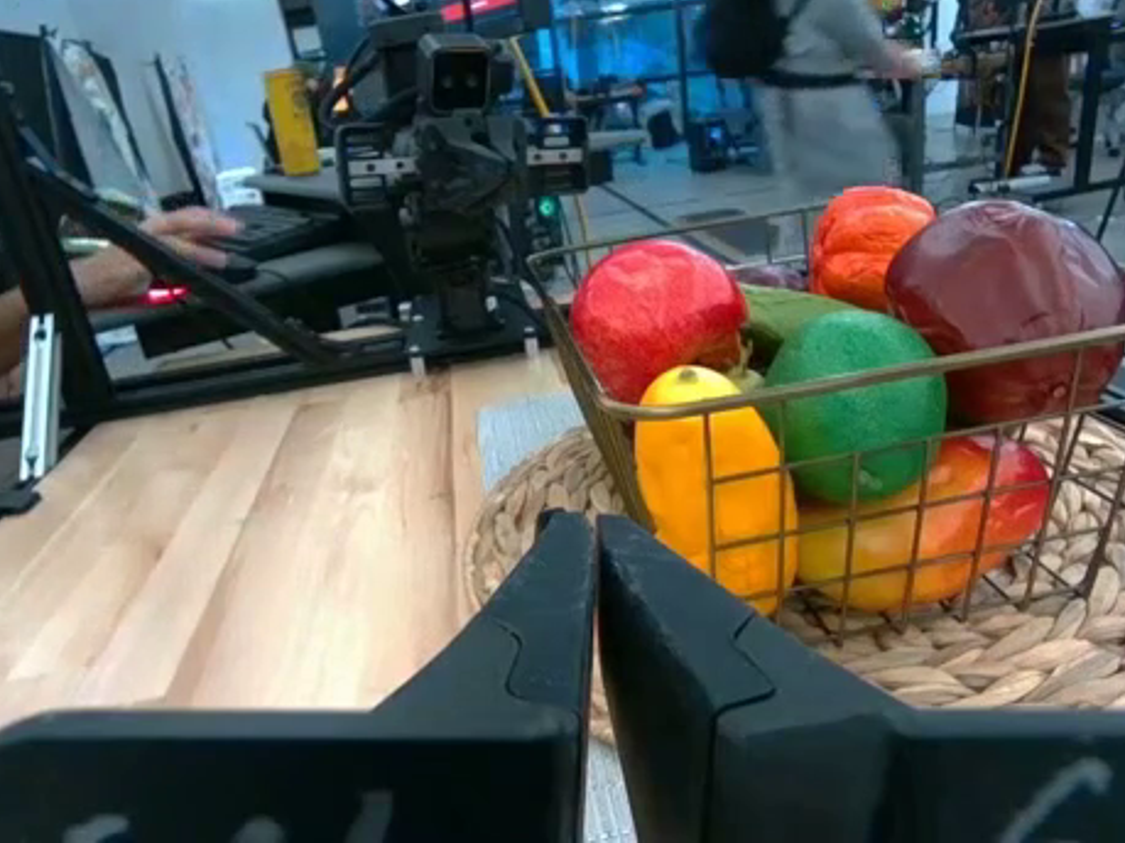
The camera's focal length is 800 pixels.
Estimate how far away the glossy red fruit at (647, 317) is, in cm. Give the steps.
True size: about 7.4 cm
Opposite edges: (578, 342), (735, 287)
Apparent size = sqrt((735 - 578)^2 + (342 - 287)^2) = 166 px
Distance = focal length * true size / apparent size = 800 * 7.4 / 166 = 35.7 cm
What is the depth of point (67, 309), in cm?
69.8
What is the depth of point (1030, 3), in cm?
369.6
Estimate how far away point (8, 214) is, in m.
0.658
